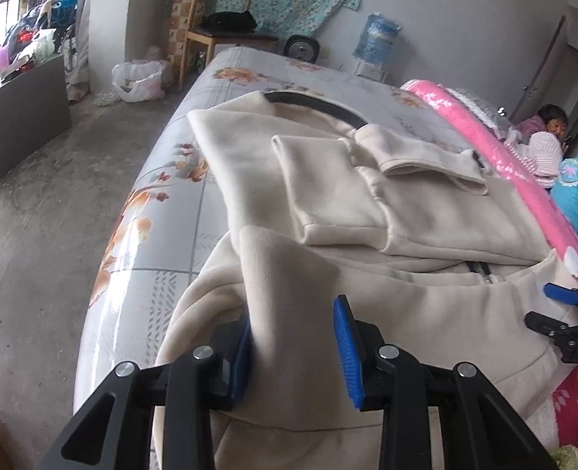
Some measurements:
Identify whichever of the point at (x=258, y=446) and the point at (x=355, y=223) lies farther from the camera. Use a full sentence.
Of the point at (x=258, y=446) and the point at (x=355, y=223), the more remote from the camera is the point at (x=355, y=223).
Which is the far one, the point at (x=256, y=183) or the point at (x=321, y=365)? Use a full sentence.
Of the point at (x=256, y=183) and the point at (x=321, y=365), the one sitting further away is the point at (x=256, y=183).
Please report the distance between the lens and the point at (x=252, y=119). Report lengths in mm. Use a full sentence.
The range from the camera to the point at (x=252, y=119) is 234 mm.
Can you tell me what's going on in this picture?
Black robotic fingers are reaching over beige cloth items spread on a shiny, pale surface, with a chair, a water jug and a plastic bag in the background.
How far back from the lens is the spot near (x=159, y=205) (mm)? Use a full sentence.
The spot near (x=159, y=205) appears at a camera distance of 166 mm.
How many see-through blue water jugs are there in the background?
Just one
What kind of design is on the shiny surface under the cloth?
It has orange-brown flowers on a pale background.
